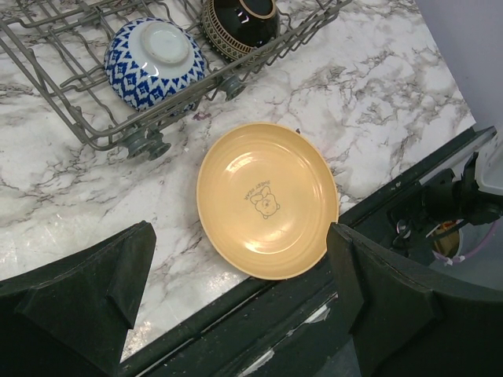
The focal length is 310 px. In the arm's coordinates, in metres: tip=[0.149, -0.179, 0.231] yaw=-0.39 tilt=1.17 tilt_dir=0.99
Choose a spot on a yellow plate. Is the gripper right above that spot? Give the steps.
Yellow plate: pixel (268, 206)
Spot straight below the gripper: (167, 254)
Error right in the image ≈ 0.125 m
Error up in the image ≈ 0.064 m
Image right, in the arm's axes = (cos(yaw), sin(yaw)) = (cos(-0.39), sin(-0.39)) = (0.925, -0.380)
Image up, in the arm's axes = (-sin(yaw), cos(yaw)) = (0.380, 0.925)
Move = error right × image right + error up × image up = 0.125 × (0.925, -0.380) + 0.064 × (0.380, 0.925) = (0.140, 0.012) m
Goal = tip + move = (0.149, -0.179) + (0.140, 0.012) = (0.289, -0.167) m
Length of the move = √(0.140² + 0.012²) = 0.141 m
Lined up (within 0.02 m)? 0.141 ≥ 0.02, so no
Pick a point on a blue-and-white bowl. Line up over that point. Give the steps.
Blue-and-white bowl: pixel (154, 59)
Spot straight below the gripper: (167, 254)
Error right in the image ≈ -0.036 m
Error up in the image ≈ 0.194 m
Image right, in the arm's axes = (cos(yaw), sin(yaw)) = (cos(-0.39), sin(-0.39)) = (0.925, -0.380)
Image up, in the arm's axes = (-sin(yaw), cos(yaw)) = (0.380, 0.925)
Move = error right × image right + error up × image up = -0.036 × (0.925, -0.380) + 0.194 × (0.380, 0.925) = (0.040, 0.193) m
Goal = tip + move = (0.149, -0.179) + (0.040, 0.193) = (0.189, 0.014) m
Length of the move = √(0.040² + 0.193²) = 0.197 m
Lined up to begin with (within 0.02 m)? 0.197 ≥ 0.02, so no
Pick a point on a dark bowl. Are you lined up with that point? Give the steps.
Dark bowl: pixel (238, 27)
Spot straight below the gripper: (167, 254)
Error right in the image ≈ 0.059 m
Error up in the image ≈ 0.275 m
Image right, in the arm's axes = (cos(yaw), sin(yaw)) = (cos(-0.39), sin(-0.39)) = (0.925, -0.380)
Image up, in the arm's axes = (-sin(yaw), cos(yaw)) = (0.380, 0.925)
Move = error right × image right + error up × image up = 0.059 × (0.925, -0.380) + 0.275 × (0.380, 0.925) = (0.159, 0.232) m
Goal = tip + move = (0.149, -0.179) + (0.159, 0.232) = (0.308, 0.053) m
Length of the move = √(0.159² + 0.232²) = 0.281 m
Lined up (within 0.02 m)? 0.281 ≥ 0.02, so no
